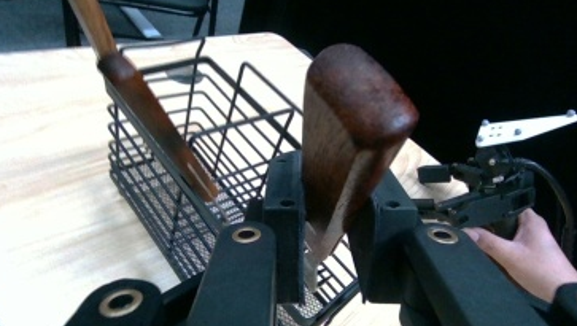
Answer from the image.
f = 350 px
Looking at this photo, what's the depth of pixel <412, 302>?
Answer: Close to 7.3 cm.
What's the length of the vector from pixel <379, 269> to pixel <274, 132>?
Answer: roughly 37.0 cm
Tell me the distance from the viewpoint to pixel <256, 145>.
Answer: About 41.3 cm from the camera.
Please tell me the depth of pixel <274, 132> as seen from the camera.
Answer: Its depth is about 44.2 cm.
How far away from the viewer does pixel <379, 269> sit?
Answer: That's 7.9 cm.
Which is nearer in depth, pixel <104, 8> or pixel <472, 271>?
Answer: Should be pixel <472, 271>.
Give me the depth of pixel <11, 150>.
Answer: Roughly 30.5 cm from the viewpoint.
